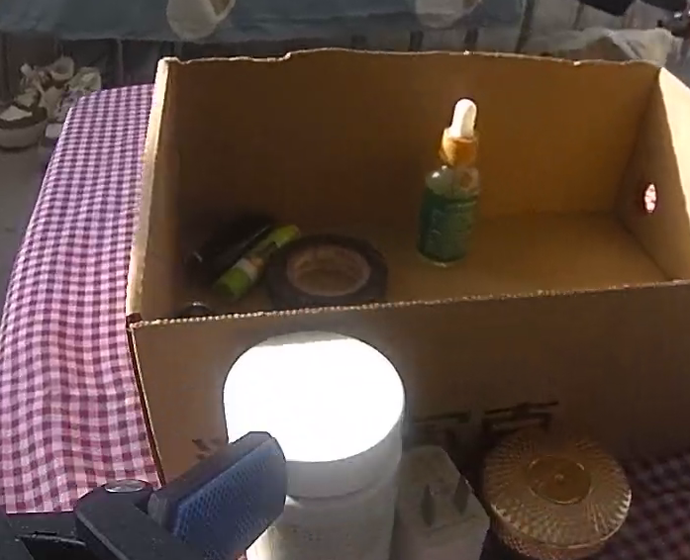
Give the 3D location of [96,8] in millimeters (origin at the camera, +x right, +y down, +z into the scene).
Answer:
(-564, -570, 1484)

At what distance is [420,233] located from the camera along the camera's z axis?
16.66 inches

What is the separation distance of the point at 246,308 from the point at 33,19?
1.384m

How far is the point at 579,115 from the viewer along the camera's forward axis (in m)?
0.433

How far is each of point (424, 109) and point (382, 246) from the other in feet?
0.271

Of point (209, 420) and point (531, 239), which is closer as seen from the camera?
point (209, 420)

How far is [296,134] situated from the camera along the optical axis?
0.412 meters

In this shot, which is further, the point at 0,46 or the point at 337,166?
the point at 0,46

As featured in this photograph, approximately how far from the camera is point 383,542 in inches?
8.88

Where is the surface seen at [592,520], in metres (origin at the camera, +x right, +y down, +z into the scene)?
(0.084, 0.086, 0.243)

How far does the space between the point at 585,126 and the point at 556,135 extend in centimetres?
2.0

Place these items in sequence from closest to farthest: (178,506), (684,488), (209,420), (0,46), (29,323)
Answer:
1. (178,506)
2. (209,420)
3. (684,488)
4. (29,323)
5. (0,46)

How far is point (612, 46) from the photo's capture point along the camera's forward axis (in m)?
1.553

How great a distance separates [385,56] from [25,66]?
1.358 metres

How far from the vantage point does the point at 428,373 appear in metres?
0.247

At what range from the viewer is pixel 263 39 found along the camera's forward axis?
1619 millimetres

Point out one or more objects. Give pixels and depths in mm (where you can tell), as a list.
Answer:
- white jar [319, 458]: 186 mm
- amber glass jar [556, 508]
- white plug [435, 532]: 234 mm
- dropper bottle [449, 196]: 397 mm

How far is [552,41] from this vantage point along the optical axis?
172.2 cm
